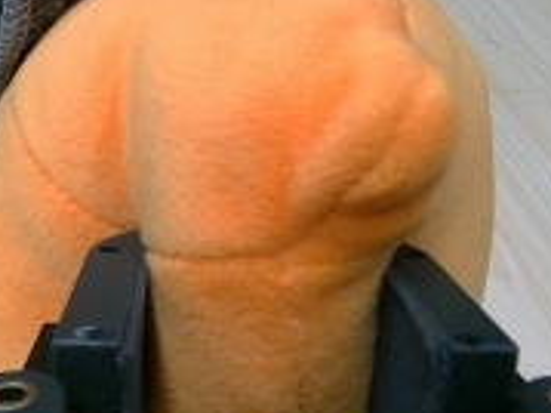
Input: Could you tell me how far apart the spot at pixel x=269, y=103 and the spot at pixel x=220, y=337 really are? Roughly is fine.
Output: 1 inch
Input: Could you tell me how far apart the spot at pixel x=530, y=167 and the spot at pixel x=395, y=115 really are? Roughly is fine.
Output: 10 inches
Input: Camera distance of the spot at pixel x=435, y=115? Roughly is fine.
Output: 3 inches
Input: Give me the range from the camera to the spot at pixel x=401, y=211. Roughly is fine.
Output: 3 inches
Input: In this picture, how far from the camera is the spot at pixel x=146, y=130? Roughly is fine.
Output: 3 inches
Input: Please identify which of the spot at pixel x=395, y=115 and the spot at pixel x=530, y=167 is nearest the camera.
Output: the spot at pixel x=395, y=115
